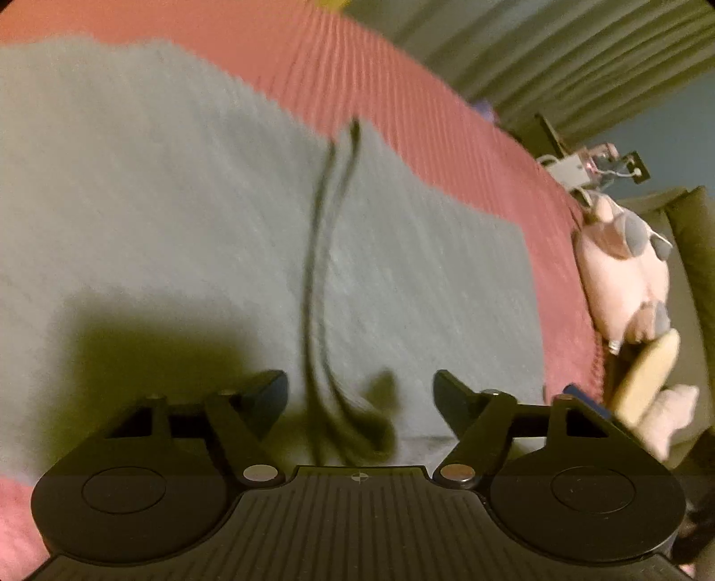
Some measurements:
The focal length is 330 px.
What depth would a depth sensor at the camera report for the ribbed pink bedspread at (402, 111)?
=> 351 mm
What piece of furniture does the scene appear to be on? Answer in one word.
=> Bed
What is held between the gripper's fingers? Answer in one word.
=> Nothing
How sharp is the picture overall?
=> Somewhat soft and blurry
